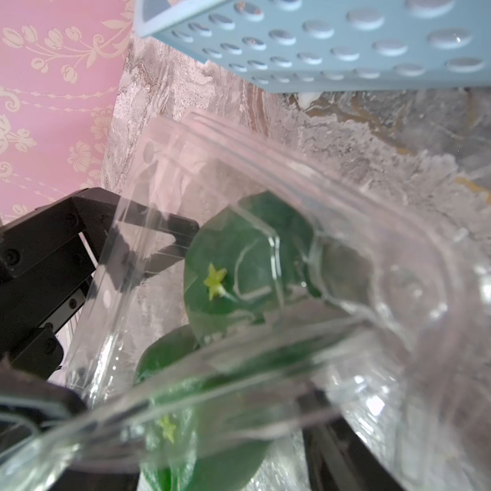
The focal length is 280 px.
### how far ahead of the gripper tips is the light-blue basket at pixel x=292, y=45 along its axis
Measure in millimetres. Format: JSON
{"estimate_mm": 56}

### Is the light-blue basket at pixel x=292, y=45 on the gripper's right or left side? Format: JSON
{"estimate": "right"}

